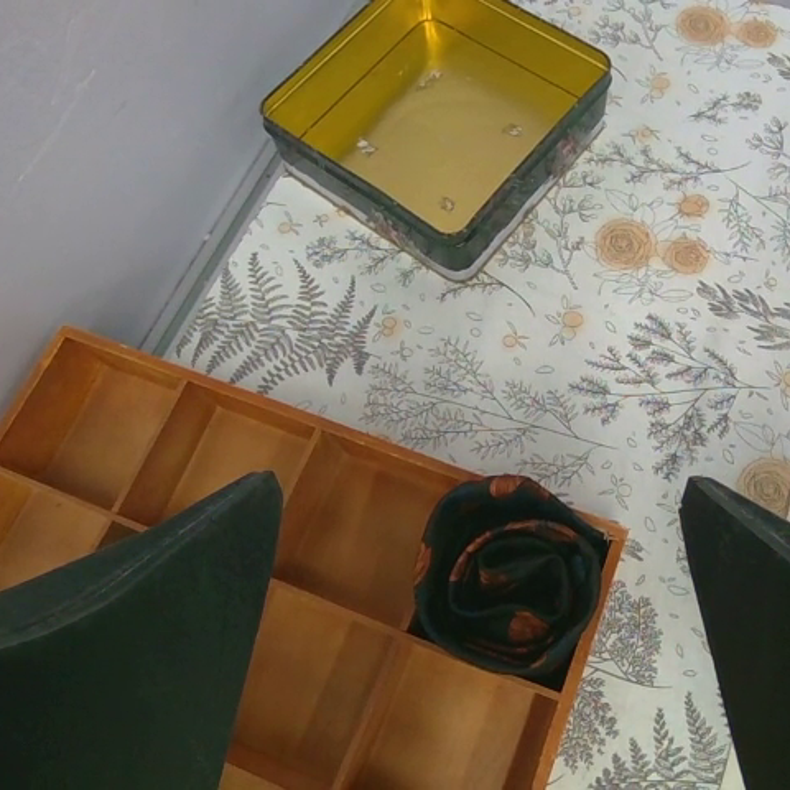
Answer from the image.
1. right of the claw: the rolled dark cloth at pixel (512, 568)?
Yes.
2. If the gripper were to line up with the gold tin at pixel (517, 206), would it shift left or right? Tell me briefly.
Right.
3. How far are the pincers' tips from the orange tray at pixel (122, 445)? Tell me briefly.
Estimated at 35.7 cm.
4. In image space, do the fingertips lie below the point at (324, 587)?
No.
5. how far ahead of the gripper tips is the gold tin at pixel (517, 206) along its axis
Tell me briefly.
About 31.1 cm, forward only.
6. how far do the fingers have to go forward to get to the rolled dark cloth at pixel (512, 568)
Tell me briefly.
The rolled dark cloth at pixel (512, 568): 8.0 cm.
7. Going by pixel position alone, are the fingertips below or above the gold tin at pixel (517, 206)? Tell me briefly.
In the image, the fingertips are below the gold tin at pixel (517, 206).
